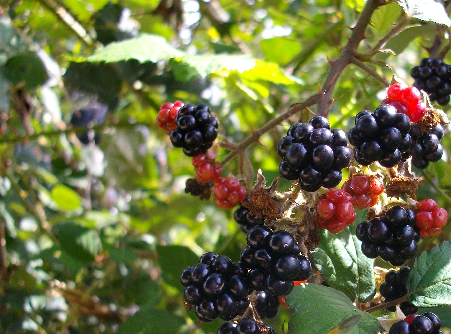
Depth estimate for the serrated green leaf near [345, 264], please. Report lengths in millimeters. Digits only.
167

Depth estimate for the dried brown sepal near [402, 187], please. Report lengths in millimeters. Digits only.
161

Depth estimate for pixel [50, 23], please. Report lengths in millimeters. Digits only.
294

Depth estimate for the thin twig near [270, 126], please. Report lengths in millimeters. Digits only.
178

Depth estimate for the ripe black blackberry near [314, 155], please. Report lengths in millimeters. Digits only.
148

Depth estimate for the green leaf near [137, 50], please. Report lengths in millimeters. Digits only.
216

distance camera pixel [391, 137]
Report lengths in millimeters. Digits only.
150

